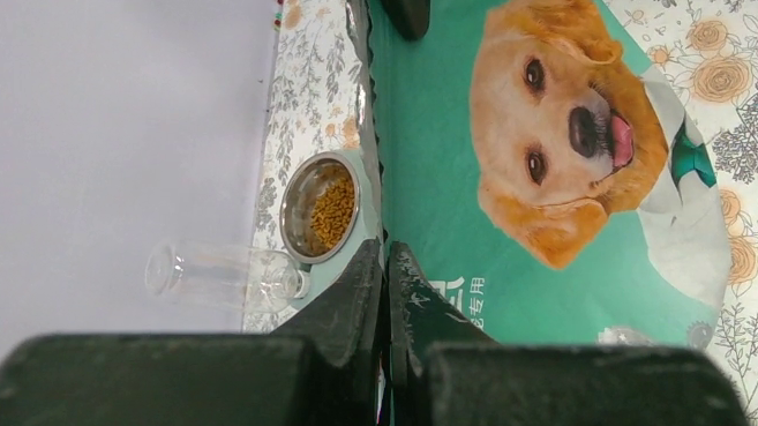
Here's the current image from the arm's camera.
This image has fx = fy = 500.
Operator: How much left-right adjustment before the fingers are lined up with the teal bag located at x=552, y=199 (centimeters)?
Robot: Right 6.5cm.
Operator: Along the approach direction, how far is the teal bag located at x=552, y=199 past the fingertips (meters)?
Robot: 0.043m.
